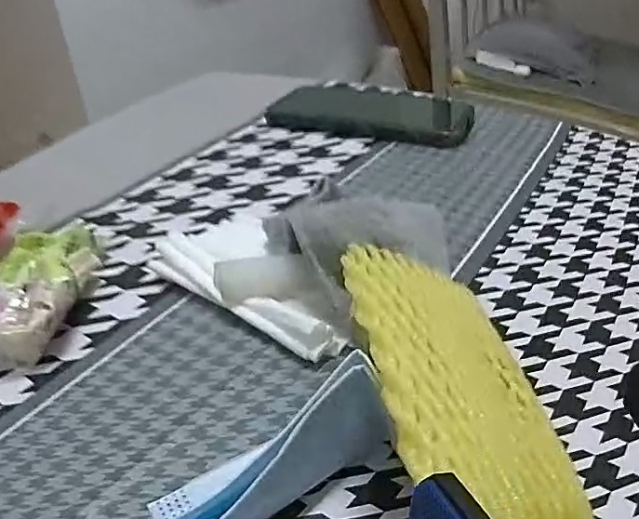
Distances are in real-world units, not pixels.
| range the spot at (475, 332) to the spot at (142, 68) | 142.7 centimeters. |
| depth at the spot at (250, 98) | 54.3 centimeters. |
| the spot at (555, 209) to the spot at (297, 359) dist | 19.9 centimeters. |
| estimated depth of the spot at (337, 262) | 25.0 centimeters. |
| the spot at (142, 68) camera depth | 141.3 centimeters. |
